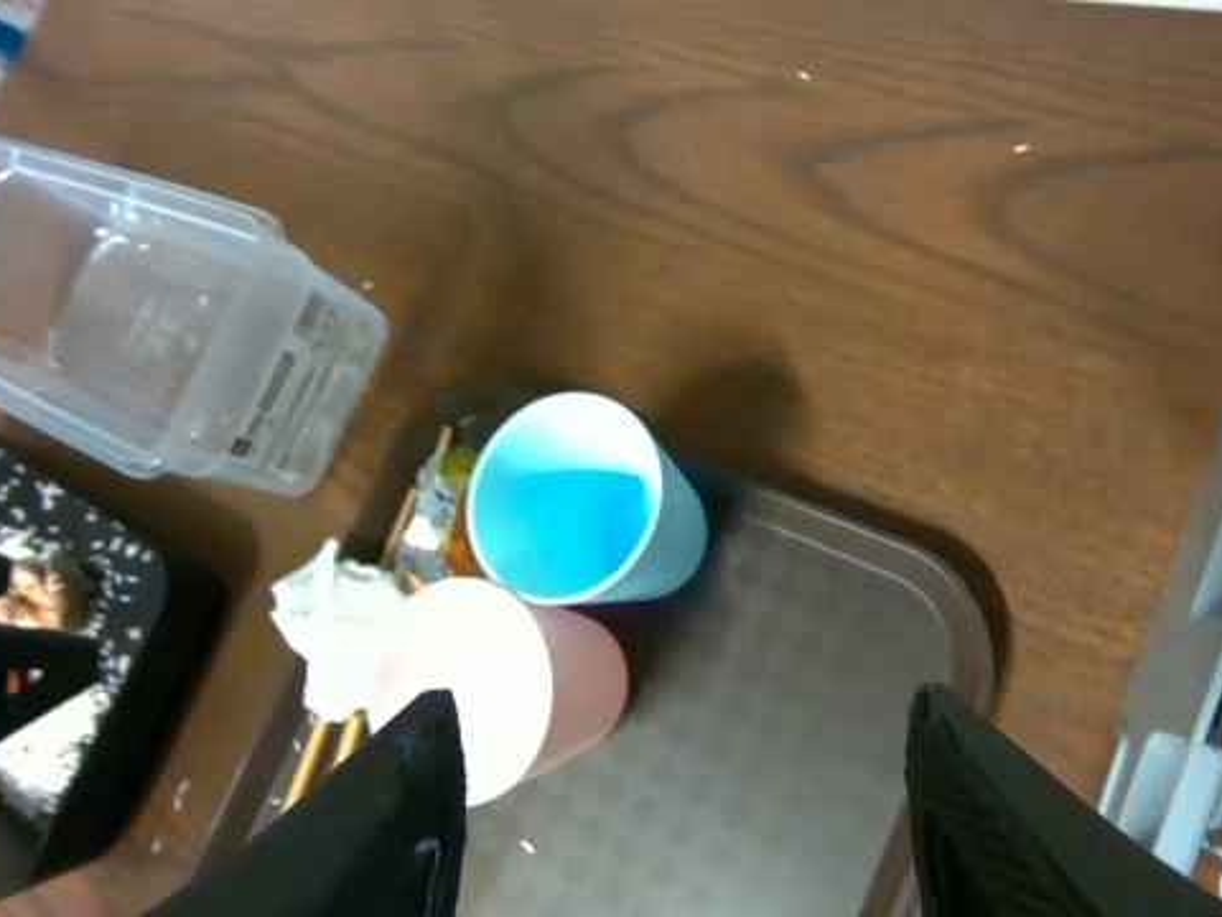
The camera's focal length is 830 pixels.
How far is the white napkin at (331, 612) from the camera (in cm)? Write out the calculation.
Actual span ≈ 6.5 cm
Opposite edges: (304, 699), (347, 561)
Apparent span = √((347 - 304)² + (699 - 561)²) = 145 px
Distance = focal length · actual span / apparent span = 830 · 6.5 / 145 = 37.2 cm
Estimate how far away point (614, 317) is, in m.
0.411
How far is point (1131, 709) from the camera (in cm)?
27.8
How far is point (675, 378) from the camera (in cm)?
38.9
